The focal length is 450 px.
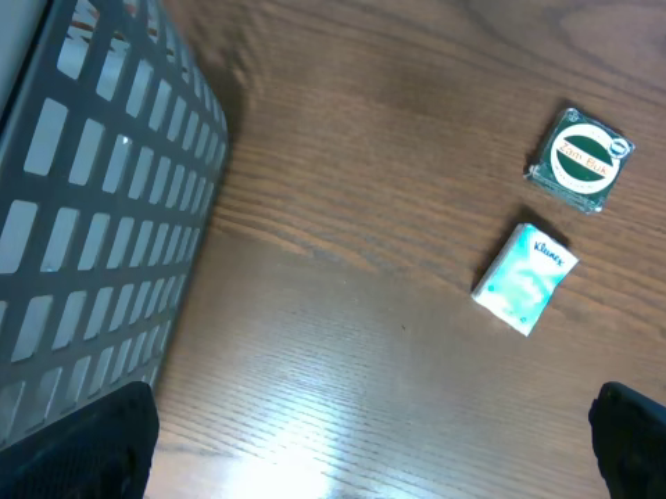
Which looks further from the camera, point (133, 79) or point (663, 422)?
point (133, 79)

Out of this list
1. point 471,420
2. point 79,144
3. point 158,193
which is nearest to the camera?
point 79,144

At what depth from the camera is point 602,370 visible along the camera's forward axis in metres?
0.36

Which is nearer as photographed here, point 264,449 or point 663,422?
point 663,422

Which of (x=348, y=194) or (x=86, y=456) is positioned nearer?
(x=86, y=456)

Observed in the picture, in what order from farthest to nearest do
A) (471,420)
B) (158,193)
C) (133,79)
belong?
(471,420)
(158,193)
(133,79)

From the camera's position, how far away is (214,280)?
1.291 feet

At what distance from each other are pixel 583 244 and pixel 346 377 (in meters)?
0.23

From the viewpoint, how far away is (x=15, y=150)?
0.15 m

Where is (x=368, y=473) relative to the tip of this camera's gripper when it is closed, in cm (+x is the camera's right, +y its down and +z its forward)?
(2.3, 15.3, 27.8)

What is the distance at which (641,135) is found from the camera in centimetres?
36.1

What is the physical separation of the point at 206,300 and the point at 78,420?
31.9 centimetres

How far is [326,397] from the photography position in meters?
0.38

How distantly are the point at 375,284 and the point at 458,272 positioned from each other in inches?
2.79

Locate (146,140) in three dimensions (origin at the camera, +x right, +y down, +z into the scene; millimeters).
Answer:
(-94, -55, 237)

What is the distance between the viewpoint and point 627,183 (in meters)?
0.36

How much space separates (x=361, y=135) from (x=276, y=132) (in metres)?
0.07

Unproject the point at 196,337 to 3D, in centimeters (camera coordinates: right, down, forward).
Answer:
(-11.5, 7.5, 39.3)

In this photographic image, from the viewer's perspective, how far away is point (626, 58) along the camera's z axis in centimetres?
36.5

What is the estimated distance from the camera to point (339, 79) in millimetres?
390

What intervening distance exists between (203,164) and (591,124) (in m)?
0.30

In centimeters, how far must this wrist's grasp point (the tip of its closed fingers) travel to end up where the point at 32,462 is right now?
5.7

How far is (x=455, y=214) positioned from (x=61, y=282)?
0.930ft

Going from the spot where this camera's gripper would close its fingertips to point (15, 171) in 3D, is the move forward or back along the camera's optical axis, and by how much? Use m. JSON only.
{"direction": "forward", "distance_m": 0.059}

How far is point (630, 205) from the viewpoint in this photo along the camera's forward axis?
359 mm

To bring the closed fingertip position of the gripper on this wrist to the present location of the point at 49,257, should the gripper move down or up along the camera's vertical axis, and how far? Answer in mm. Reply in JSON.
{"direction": "up", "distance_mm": 31}

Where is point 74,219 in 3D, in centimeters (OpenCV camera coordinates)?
(-10.7, -1.2, 19.6)
